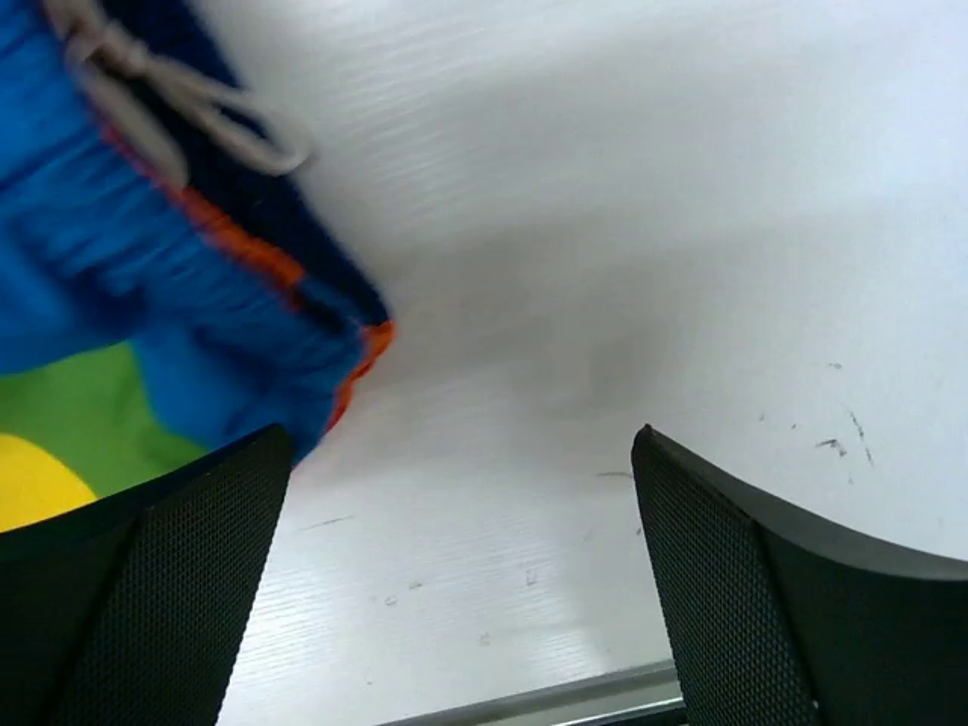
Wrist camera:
the white drawstring offset from the fingertips along pointing direction (inches) = 2.6
the white drawstring sideways distance from gripper (inches; positive means left) = 3.4
